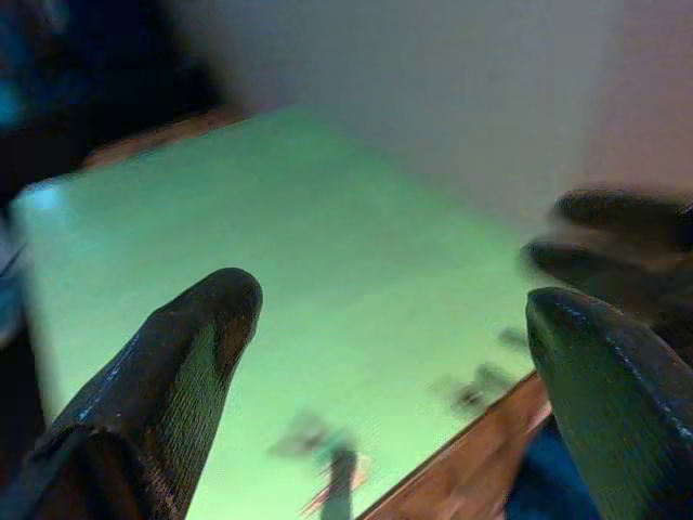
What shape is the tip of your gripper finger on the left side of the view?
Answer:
rounded and tapered
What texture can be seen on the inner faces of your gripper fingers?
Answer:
fine ridges
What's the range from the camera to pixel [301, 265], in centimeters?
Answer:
46.4 cm
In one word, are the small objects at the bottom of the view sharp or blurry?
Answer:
blurry
